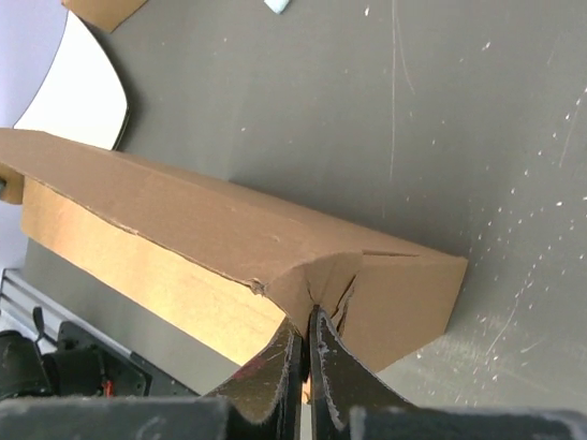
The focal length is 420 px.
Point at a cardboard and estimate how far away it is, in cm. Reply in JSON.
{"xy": [224, 258], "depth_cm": 13.6}
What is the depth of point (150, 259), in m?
0.218
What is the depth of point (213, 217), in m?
0.171
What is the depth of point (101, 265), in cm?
24.2
